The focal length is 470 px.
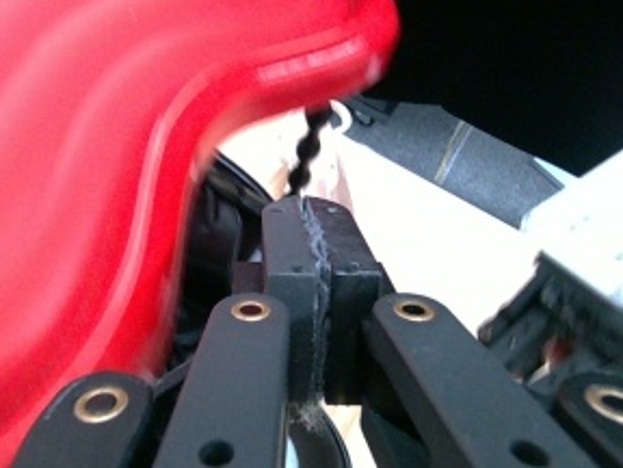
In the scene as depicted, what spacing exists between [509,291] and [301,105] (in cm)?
44.1

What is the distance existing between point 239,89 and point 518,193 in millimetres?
1550

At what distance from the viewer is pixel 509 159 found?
164.0 cm

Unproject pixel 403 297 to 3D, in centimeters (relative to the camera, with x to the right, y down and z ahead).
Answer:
(1.5, 1.1, 8.0)

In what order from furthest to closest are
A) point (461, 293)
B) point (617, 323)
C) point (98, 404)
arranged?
point (461, 293) → point (617, 323) → point (98, 404)

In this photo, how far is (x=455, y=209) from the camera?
59.1 cm

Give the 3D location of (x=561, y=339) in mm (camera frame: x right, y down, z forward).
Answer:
(119, 50, 241)

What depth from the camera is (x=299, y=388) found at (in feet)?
0.283

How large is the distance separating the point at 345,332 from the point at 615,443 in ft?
0.134

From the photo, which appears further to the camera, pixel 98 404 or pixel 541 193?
pixel 541 193

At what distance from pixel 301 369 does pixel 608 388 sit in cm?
4.5

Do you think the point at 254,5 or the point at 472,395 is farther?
the point at 254,5

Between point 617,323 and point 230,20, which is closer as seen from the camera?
point 230,20

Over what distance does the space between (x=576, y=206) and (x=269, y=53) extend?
145 millimetres

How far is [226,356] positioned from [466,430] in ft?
0.099

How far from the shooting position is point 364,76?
184mm

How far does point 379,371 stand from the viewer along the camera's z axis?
81 millimetres

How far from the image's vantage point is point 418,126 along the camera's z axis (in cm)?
183.0

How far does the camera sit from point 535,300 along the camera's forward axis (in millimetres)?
252

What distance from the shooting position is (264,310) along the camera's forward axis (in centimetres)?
7.4

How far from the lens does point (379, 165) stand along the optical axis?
60.3 centimetres

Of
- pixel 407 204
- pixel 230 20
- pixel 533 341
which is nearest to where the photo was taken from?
pixel 230 20

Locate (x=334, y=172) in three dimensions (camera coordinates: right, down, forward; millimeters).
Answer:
(23, -66, 508)
